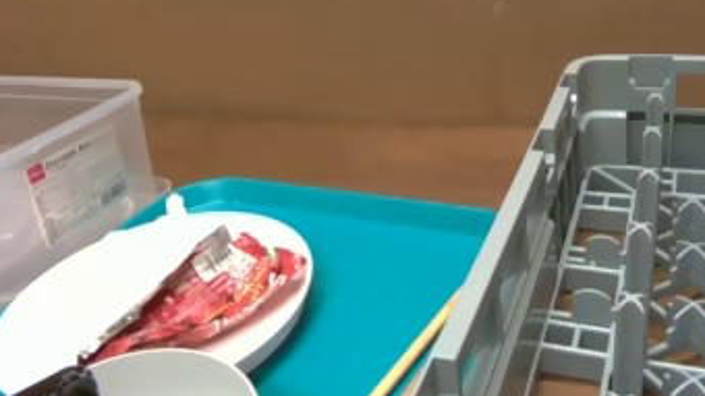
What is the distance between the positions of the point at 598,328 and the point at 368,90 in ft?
1.259

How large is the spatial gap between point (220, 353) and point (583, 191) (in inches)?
10.20

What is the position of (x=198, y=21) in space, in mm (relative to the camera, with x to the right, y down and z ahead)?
(-157, -182, 702)

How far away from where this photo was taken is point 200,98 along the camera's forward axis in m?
0.751

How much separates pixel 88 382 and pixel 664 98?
0.434 m

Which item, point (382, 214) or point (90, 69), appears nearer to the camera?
point (382, 214)

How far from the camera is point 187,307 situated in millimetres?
402

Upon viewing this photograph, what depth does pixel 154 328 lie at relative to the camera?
1.230ft

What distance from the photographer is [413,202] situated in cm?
48.3

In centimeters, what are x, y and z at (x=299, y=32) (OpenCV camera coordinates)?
(-5.0, -16.3, 66.1)

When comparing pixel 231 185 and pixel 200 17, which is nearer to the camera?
pixel 231 185

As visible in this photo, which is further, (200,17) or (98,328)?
(200,17)

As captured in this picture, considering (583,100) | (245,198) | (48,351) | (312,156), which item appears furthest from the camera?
(312,156)

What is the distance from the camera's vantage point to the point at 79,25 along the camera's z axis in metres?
0.770

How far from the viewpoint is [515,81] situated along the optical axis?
59.9 cm

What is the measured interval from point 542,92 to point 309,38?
0.759 feet

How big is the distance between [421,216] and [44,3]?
54.2 centimetres

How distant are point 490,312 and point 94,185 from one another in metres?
0.343

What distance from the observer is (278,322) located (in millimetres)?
394

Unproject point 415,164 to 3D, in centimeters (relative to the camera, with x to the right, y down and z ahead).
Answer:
(5.6, -2.9, 57.9)

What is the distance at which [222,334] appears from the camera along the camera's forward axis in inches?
15.56

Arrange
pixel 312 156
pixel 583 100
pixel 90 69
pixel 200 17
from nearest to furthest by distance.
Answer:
pixel 583 100 → pixel 312 156 → pixel 200 17 → pixel 90 69

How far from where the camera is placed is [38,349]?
1.358 feet
